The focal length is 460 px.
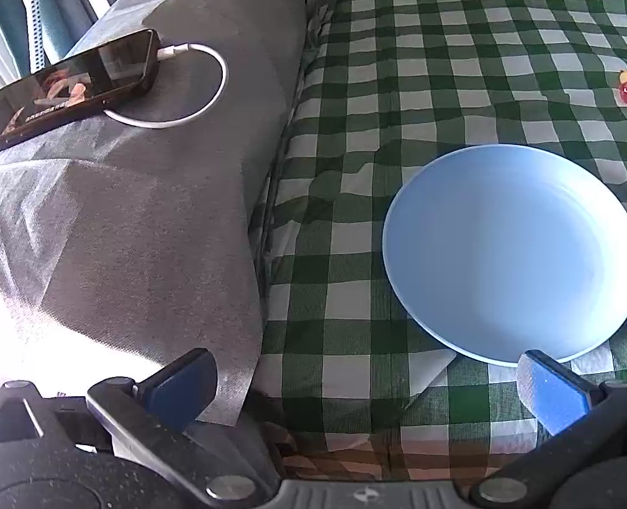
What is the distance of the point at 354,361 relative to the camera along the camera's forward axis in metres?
0.31

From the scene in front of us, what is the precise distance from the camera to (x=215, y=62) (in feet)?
1.03

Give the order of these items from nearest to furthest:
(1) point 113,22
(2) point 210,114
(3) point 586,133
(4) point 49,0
(2) point 210,114 < (1) point 113,22 < (3) point 586,133 < (4) point 49,0

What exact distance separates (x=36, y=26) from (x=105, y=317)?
0.59m

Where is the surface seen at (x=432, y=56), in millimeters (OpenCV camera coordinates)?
(132, -228, 483)

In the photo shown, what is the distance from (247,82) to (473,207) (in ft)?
0.68

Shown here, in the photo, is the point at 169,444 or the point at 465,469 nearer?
the point at 169,444

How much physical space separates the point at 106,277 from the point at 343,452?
0.623ft

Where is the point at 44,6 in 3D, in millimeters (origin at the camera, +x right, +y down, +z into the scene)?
(-489, -423, 625)

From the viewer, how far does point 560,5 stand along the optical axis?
1.627ft

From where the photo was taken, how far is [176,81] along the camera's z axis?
295 mm

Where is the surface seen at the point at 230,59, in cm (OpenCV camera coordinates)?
(-7.0, -15.3, 34.2)

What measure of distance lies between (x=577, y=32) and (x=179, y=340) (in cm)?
55.9

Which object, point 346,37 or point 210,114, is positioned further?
point 346,37

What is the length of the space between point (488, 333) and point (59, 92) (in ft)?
1.13

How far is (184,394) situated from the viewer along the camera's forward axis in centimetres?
11.9

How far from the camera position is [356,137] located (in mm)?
430

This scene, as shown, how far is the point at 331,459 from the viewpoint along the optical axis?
0.981 feet

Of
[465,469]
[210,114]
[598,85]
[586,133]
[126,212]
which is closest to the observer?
[126,212]

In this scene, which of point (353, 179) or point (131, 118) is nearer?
point (131, 118)

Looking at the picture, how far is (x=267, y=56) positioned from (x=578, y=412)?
38.2cm

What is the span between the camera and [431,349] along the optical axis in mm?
301

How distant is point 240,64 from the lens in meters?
0.35
